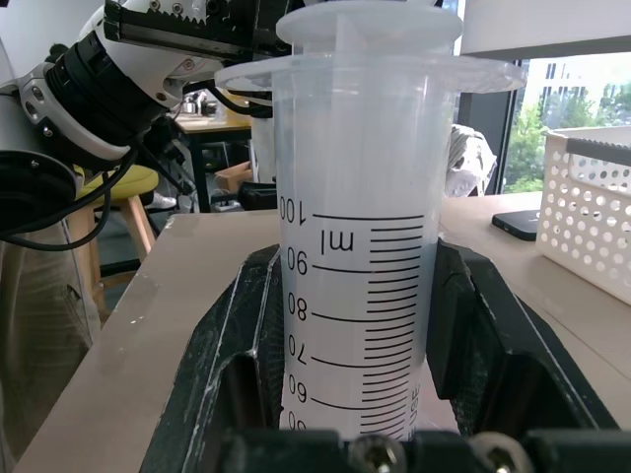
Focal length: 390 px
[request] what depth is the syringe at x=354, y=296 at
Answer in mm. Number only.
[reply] 75
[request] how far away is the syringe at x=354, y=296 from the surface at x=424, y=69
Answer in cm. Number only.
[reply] 4.3
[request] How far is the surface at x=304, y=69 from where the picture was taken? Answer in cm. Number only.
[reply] 6.9
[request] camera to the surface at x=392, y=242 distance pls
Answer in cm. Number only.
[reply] 7.3
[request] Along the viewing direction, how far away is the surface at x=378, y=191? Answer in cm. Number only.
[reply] 7.0
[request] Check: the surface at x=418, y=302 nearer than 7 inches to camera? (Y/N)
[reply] Y
